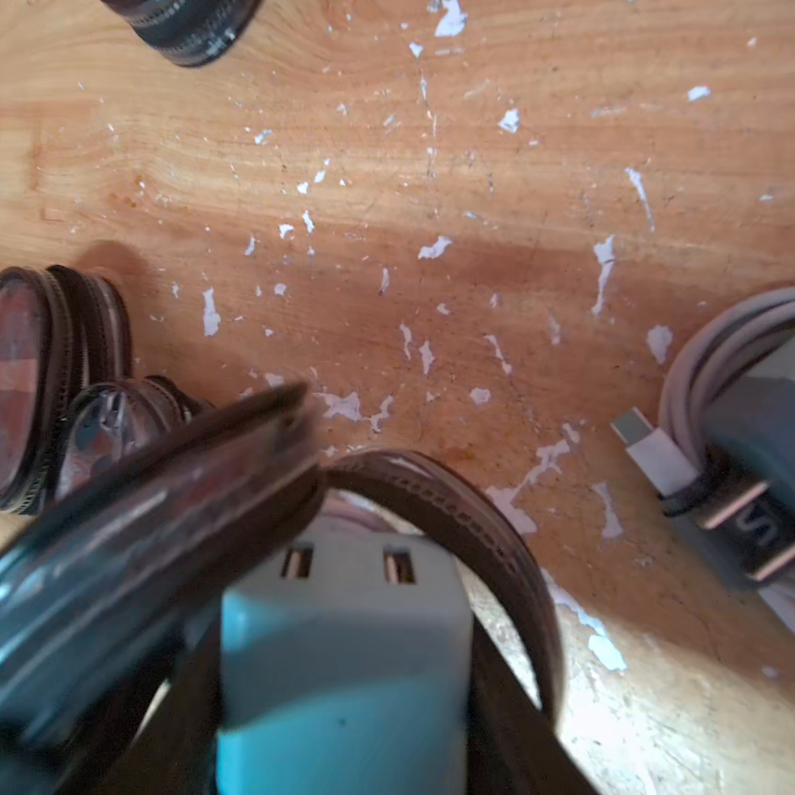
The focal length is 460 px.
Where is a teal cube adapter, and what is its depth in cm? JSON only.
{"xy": [349, 618], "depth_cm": 7.1}
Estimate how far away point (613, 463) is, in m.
0.134
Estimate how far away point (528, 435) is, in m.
0.144
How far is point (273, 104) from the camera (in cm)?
19.8
